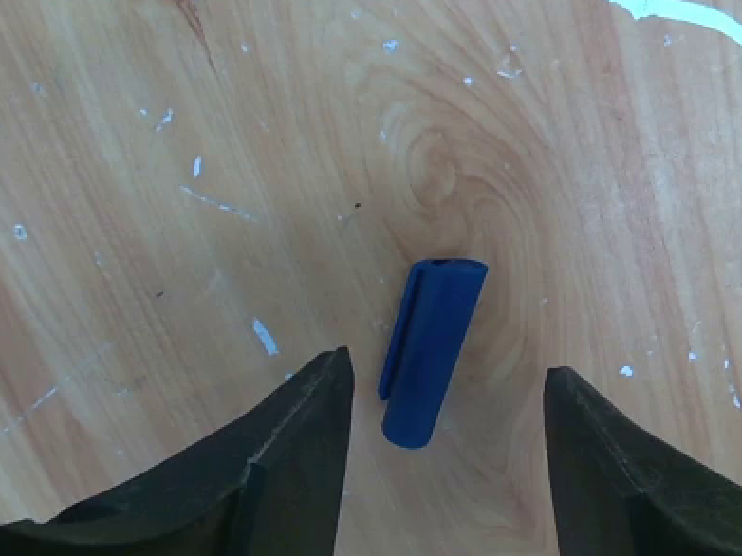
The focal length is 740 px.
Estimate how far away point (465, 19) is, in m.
0.14
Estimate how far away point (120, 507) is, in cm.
7.4
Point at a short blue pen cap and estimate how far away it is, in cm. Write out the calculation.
Location: (435, 352)
Endpoints: (391, 442), (453, 258)
Size in pixels = sqrt((453 - 391)^2 + (442 - 258)^2) = 194 px
Actual size ≈ 4.1 cm
Distance = focal length * actual size / size in pixels = 740 * 4.1 / 194 = 15.6 cm
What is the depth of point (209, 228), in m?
0.15
